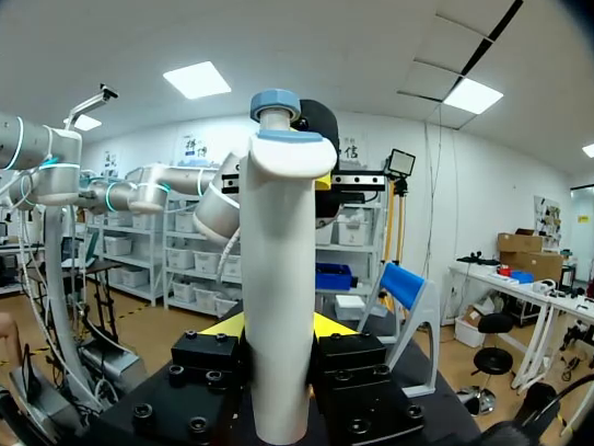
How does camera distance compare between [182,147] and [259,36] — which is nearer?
[259,36]

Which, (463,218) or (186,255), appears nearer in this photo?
(186,255)

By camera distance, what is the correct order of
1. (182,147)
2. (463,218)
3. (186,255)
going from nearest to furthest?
(186,255) < (463,218) < (182,147)

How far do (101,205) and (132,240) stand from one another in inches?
111.70

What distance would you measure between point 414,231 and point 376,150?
109.5 cm

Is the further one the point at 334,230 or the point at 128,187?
the point at 334,230

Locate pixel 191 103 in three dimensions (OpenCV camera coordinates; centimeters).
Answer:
(-135.3, -159.4, 252.8)

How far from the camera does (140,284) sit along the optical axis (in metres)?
2.60

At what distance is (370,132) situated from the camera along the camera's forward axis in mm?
2688

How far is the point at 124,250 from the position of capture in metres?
2.64

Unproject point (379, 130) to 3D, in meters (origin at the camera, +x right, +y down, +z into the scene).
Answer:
(1.066, -1.179, 2.676)

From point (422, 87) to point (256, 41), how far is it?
171.6 centimetres

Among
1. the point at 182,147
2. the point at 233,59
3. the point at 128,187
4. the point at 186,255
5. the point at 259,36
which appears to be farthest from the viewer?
the point at 182,147

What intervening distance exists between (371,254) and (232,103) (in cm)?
254.8

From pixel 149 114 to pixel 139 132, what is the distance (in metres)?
0.67

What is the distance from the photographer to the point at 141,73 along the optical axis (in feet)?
5.48

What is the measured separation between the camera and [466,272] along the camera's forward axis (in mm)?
1930

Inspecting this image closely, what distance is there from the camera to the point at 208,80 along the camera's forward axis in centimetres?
199.9

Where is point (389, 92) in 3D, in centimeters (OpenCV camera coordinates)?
(105.8, -144.8, 213.3)

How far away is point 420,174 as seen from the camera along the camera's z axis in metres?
2.61

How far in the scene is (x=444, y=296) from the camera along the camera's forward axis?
252.1cm

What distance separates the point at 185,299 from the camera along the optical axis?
93.93 inches

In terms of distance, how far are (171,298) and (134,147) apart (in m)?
2.63
